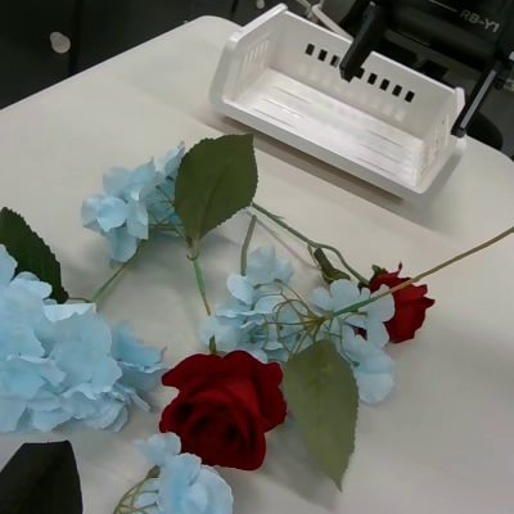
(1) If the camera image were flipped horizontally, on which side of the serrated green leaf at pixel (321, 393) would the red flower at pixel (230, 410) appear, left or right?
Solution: Right
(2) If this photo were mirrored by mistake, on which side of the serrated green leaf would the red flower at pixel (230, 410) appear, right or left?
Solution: Right
